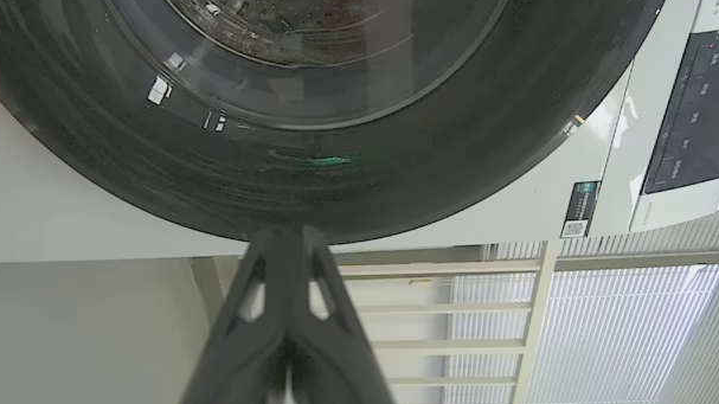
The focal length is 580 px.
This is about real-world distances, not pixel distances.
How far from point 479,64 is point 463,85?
0.019 m

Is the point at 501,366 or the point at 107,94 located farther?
the point at 501,366

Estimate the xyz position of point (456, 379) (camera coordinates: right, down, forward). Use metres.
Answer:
(0.367, 0.679, 2.256)

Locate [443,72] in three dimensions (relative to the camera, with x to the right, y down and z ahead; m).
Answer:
(0.064, -0.098, 0.445)

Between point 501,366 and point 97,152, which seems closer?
point 97,152

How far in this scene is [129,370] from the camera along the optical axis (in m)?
1.206

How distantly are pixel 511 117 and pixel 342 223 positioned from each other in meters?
0.156

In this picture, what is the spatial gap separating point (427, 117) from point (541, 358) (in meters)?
2.001

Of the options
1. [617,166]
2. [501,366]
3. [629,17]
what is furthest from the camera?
[501,366]

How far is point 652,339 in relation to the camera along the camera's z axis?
7.126 feet

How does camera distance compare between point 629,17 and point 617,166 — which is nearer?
point 629,17

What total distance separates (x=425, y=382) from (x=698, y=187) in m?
1.871

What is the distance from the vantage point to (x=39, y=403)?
0.858 meters

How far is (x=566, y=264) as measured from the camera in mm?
1936

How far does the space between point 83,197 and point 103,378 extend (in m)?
0.707

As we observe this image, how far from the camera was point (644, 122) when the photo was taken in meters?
0.513

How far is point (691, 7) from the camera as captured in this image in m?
0.455

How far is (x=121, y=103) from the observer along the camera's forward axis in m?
0.421

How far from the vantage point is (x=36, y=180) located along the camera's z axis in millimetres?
506

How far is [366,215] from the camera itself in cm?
48.3

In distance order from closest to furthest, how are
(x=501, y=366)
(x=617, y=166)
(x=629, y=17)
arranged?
(x=629, y=17)
(x=617, y=166)
(x=501, y=366)

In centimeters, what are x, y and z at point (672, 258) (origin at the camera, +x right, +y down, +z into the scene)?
(98.8, 18.2, 191.8)

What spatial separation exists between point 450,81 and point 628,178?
0.713ft
